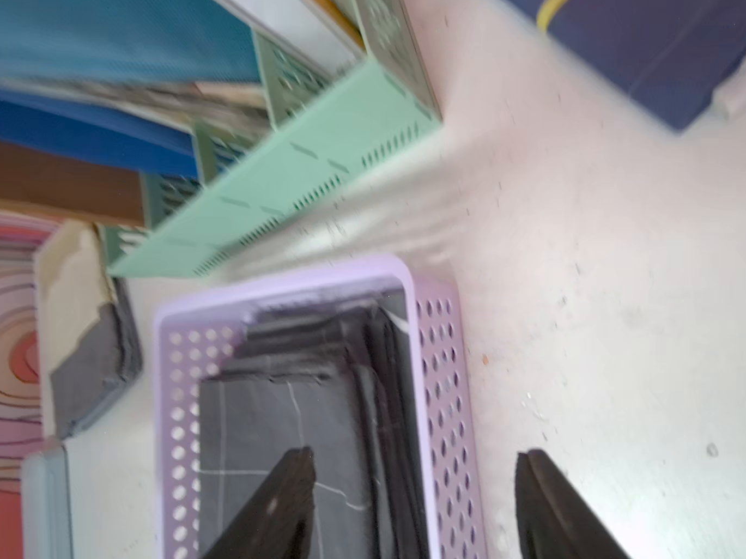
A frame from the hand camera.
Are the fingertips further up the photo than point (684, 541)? Yes.
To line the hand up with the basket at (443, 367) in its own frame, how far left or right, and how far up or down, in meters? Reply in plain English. The sideways and vertical offset from the gripper's axis to the basket at (443, 367) is 0.010 m right and 0.070 m down.
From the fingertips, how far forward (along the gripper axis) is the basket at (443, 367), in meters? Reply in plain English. The forward distance from the fingertips along the approach axis to the basket at (443, 367) is 0.117 m.
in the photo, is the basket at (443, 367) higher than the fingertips Yes.
